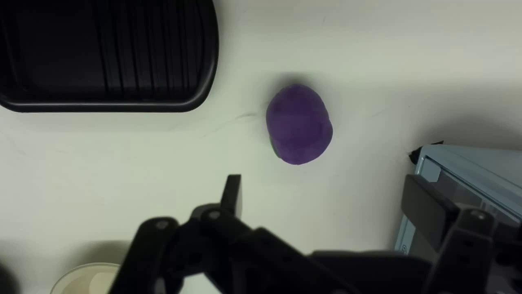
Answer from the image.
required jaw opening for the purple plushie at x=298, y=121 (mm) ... 70
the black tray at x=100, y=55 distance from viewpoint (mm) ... 335
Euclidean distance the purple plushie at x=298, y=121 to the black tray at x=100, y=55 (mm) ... 232
